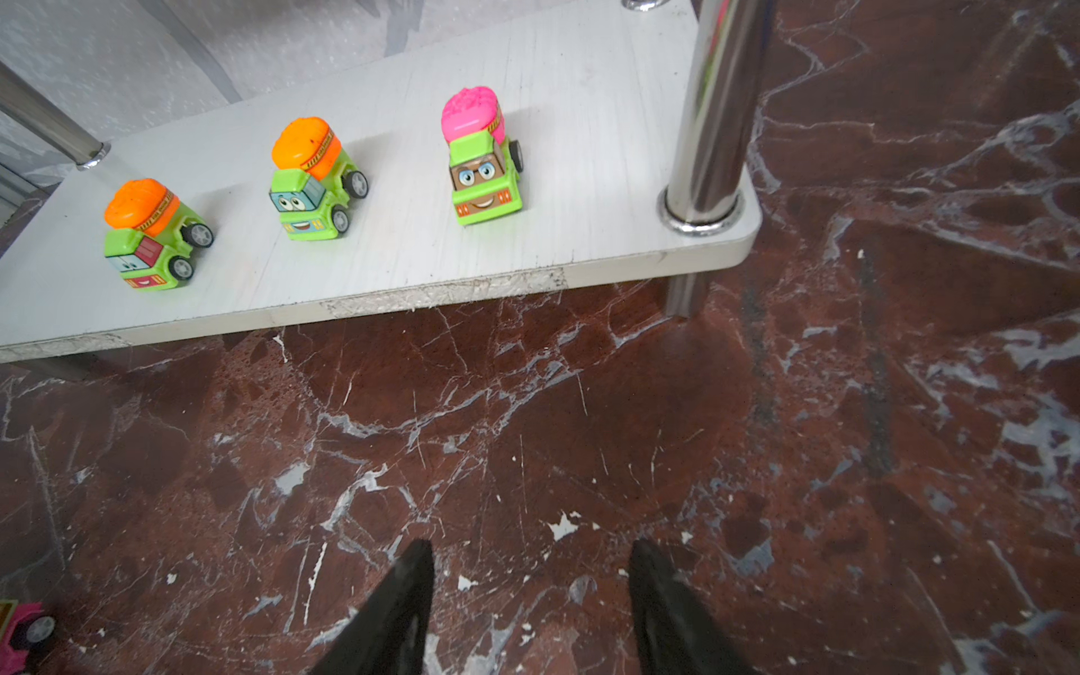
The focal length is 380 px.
Operator: Mirror the photo across its vertical centre line. From the pink-topped toy truck seen at (485, 156), which way is the orange-topped lime truck seen at (320, 179) now, right or left?
Robot: right
Operator: If the orange-topped lime truck seen at (320, 179) slid steadily rightward across the picture while the pink-topped toy truck seen at (485, 156) stayed put, would their side-to-side gap shrink at first?
Robot: yes
